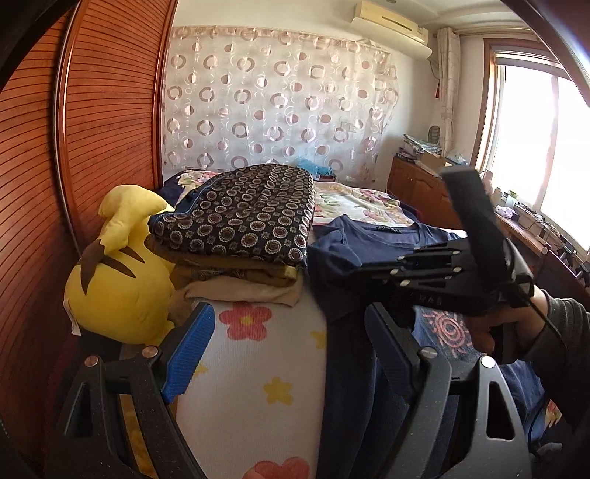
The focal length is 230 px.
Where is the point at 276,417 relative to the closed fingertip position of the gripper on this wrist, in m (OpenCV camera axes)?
(-0.009, 0.096, 0.010)

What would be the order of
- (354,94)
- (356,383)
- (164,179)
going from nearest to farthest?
1. (356,383)
2. (354,94)
3. (164,179)

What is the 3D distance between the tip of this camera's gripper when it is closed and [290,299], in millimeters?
112

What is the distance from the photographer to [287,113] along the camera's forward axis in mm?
1755

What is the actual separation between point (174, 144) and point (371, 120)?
72.61 inches

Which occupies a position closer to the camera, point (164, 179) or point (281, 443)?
point (281, 443)

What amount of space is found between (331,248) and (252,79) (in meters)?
1.929

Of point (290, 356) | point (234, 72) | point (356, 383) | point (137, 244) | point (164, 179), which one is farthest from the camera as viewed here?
point (164, 179)

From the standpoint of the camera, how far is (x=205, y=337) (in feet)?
0.334

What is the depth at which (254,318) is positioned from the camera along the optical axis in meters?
0.223

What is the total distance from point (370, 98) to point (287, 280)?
2.200m

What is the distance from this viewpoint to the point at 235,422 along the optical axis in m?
0.131

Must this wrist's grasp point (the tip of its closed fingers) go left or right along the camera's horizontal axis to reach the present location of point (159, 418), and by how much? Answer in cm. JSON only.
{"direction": "left", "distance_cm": 3.6}

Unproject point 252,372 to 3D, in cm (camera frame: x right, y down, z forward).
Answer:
(-3.1, 10.6, 17.2)

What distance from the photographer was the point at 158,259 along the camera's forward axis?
42.6cm

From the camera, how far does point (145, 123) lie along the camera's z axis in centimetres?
80.2

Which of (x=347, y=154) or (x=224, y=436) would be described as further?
(x=347, y=154)

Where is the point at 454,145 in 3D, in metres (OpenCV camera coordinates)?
(1.609, -0.995, 1.623)

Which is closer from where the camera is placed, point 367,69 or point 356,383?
point 356,383

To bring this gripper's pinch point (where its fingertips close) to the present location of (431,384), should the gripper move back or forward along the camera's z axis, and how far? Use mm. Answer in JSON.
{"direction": "back", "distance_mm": 77}

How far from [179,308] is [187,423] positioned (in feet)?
0.485

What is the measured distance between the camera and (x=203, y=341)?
9.9 cm

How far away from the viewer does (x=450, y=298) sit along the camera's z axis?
12.6cm

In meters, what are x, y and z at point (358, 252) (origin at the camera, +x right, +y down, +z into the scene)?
(0.109, 0.007, 0.348)

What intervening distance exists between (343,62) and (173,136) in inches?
66.58

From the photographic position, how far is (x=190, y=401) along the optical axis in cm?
13.8

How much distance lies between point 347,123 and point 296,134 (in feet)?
1.611
